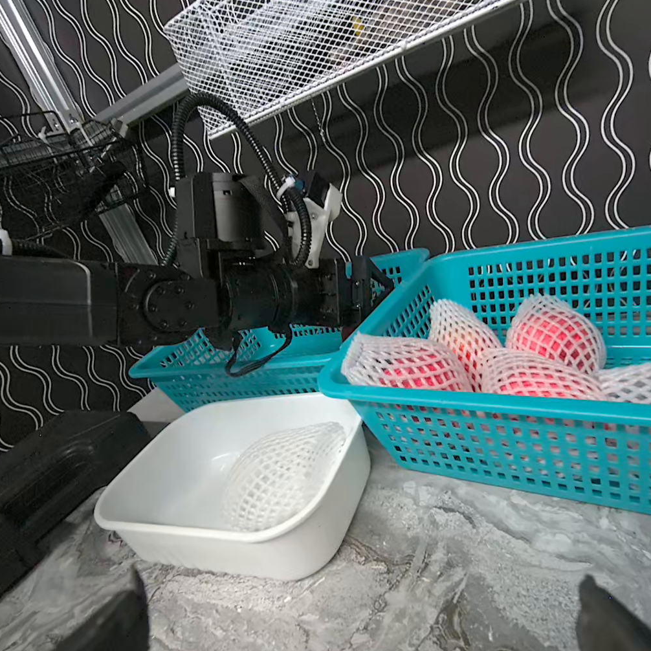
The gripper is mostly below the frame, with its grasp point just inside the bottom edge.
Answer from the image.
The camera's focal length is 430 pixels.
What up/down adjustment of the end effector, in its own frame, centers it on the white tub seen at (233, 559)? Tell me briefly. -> Go 18.1 cm down.
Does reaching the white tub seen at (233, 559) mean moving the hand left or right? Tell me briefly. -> Hmm, left.
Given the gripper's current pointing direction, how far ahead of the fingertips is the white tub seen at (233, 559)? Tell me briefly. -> 17.2 cm forward.
